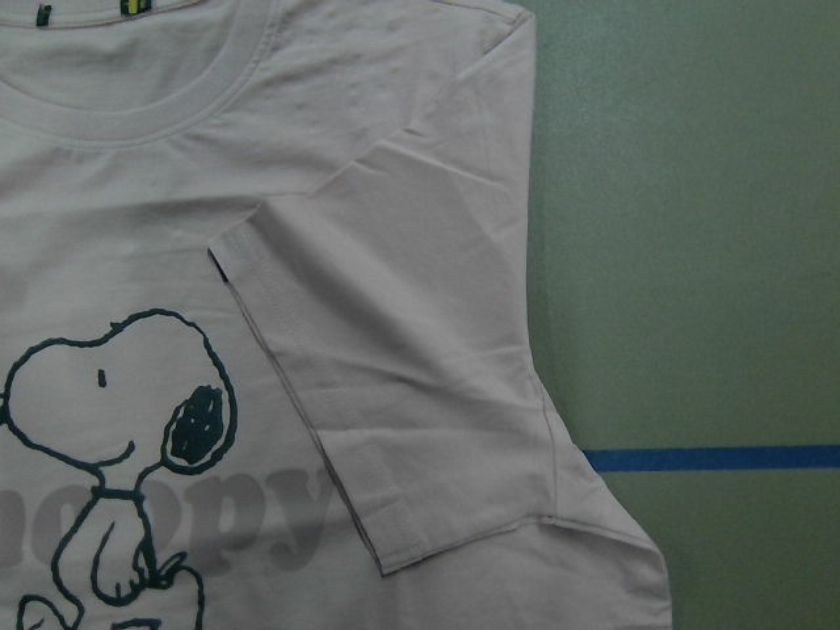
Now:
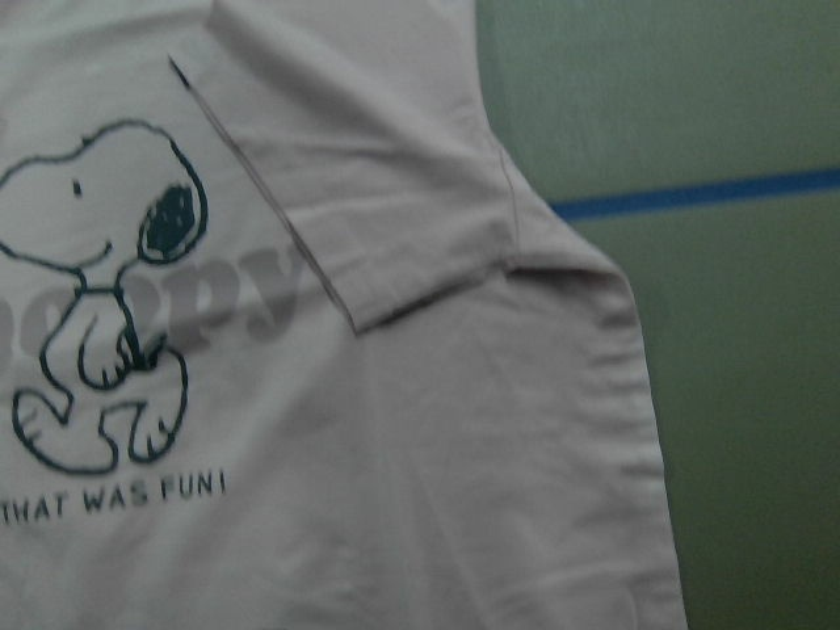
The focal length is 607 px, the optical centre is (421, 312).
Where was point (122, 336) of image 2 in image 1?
[139, 549]
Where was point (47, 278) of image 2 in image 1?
[64, 475]
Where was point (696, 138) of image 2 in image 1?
[742, 403]
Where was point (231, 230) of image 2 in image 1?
[261, 445]
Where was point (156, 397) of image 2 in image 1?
[170, 617]
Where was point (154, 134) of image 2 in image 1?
[187, 328]
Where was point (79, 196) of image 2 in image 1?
[103, 387]
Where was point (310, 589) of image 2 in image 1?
out of view
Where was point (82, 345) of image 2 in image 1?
[96, 555]
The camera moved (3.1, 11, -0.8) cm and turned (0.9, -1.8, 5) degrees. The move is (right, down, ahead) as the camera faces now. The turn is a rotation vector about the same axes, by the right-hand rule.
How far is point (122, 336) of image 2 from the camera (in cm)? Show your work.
In image 1: (139, 549)
Lens distortion: small
Corrected for the turn = (139, 549) rotated by (-0.9, 1.8, -5) degrees = (182, 580)
Shift in y = 580 − 336 = 244 px
Pixels from centre = 580 − 312 = 268 px
Depth = (focal length × move down − pixels from centre × move ahead) ÷ shift = (607 × 11 − 268 × (-0.8)) ÷ 244 = (6677 − (-214.4)) ÷ 244 = 6891.4 ÷ 244 = 28.2 cm
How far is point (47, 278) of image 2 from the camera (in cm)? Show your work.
In image 1: (64, 475)
Lens distortion: small
Corrected for the turn = (64, 475) rotated by (-0.9, 1.8, -5) degrees = (103, 512)
Shift in y = 512 − 278 = 234 px
Pixels from centre = 512 − 312 = 200 px
Depth = (focal length × move down − pixels from centre × move ahead) ÷ shift = (607 × 11 − 200 × (-0.8)) ÷ 234 = (6677 − (-160)) ÷ 234 = 6837 ÷ 234 = 29.2 cm
